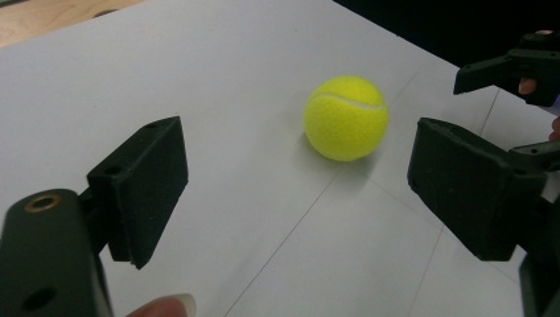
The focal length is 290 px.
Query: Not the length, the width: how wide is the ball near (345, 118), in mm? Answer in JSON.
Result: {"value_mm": 61}
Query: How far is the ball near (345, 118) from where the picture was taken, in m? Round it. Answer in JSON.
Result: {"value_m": 0.20}
